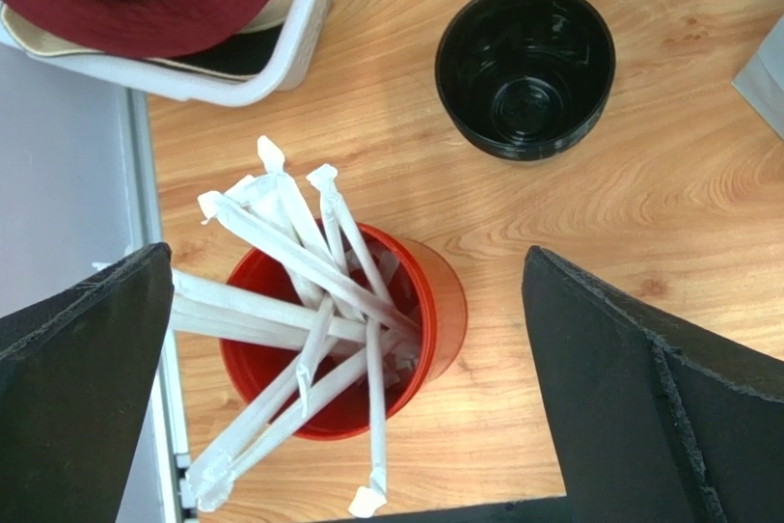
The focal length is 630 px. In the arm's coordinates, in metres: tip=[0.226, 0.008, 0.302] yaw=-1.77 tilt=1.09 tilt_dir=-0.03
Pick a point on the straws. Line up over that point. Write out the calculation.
Straws: pixel (282, 227)
Spot straight below the gripper: (482, 288)
Offset right in the picture ≈ -0.071 m
Offset up in the picture ≈ 0.024 m
Picture right, in the arm's axes = (cos(yaw), sin(yaw)) = (cos(-1.77), sin(-1.77)) = (-0.198, -0.980)
Picture up, in the arm's axes = (-sin(yaw), cos(yaw)) = (0.980, -0.198)
Move = offset right × picture right + offset up × picture up = -0.071 × (-0.198, -0.980) + 0.024 × (0.980, -0.198) = (0.038, 0.065) m
New position = tip + move = (0.226, 0.008) + (0.038, 0.065) = (0.264, 0.073) m
Distance to move = √(0.038² + 0.065²) = 0.075 m
Already lined up (within 0.02 m)? 0.075 ≥ 0.02, so no
